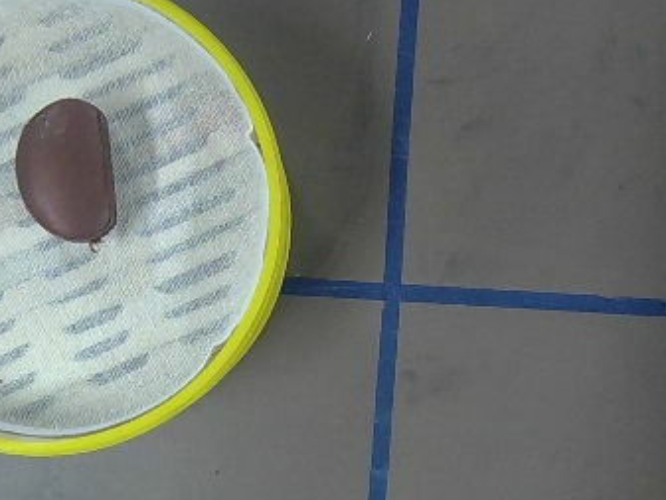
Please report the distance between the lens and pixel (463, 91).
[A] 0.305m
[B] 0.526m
B
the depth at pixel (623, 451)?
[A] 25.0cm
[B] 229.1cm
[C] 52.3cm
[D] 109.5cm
C
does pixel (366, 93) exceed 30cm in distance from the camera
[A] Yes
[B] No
A
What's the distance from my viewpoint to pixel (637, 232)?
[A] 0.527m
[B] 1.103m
A
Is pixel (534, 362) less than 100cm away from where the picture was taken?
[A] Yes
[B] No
A
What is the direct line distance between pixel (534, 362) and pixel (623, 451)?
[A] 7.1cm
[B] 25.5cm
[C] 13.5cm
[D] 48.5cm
A
